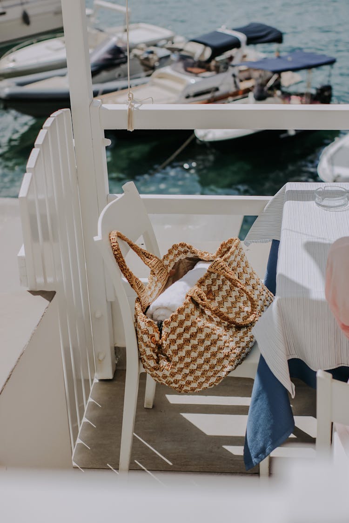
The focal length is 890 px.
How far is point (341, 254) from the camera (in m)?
2.271
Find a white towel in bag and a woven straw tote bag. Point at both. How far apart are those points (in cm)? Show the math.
White towel in bag: pixel (176, 293), depth ≈ 261.8 cm
Woven straw tote bag: pixel (198, 315), depth ≈ 252.9 cm
Gap in the image plane ≈ 8.8 cm
Depth gap = 261.8 - 252.9 = 8.9 cm
Total distance = √(gap in the image plane² + depth gap²) = √(8.8² + 8.9²) = 12.5 cm
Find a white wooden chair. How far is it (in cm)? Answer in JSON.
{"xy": [136, 228], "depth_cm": 276.1}
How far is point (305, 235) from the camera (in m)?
2.527
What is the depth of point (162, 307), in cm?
260.3
